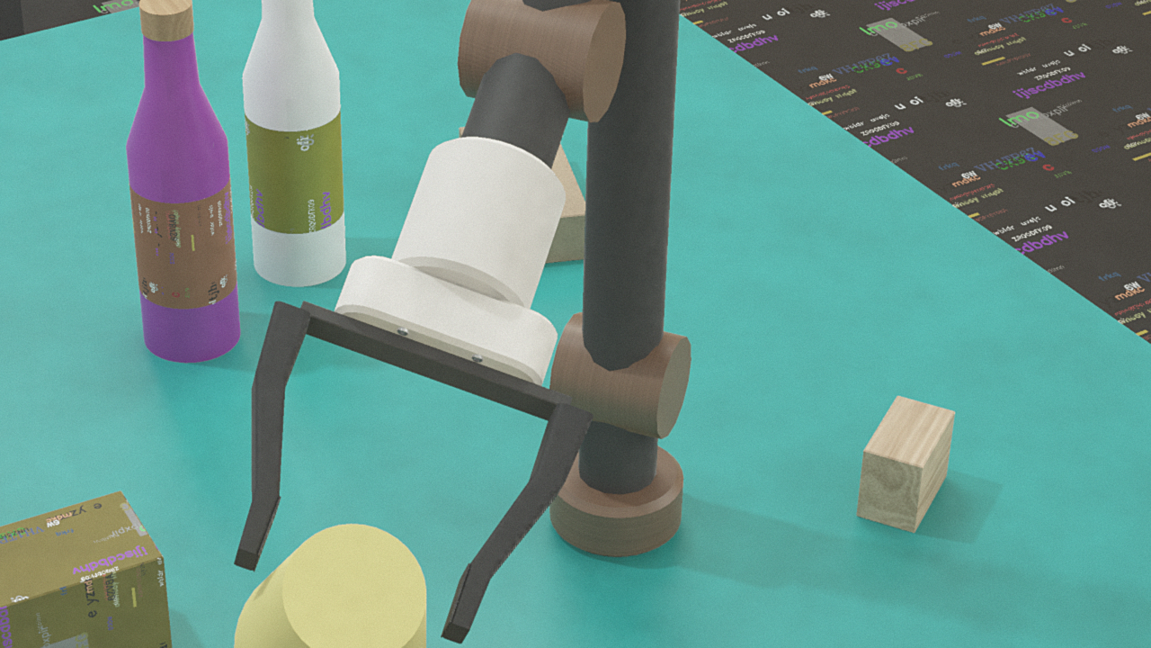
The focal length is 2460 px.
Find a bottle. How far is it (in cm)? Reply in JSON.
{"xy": [181, 198], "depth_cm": 144.6}
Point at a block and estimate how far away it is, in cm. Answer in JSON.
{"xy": [905, 463], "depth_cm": 136.7}
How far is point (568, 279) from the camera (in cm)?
159.9
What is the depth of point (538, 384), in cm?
106.5
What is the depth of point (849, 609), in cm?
133.4
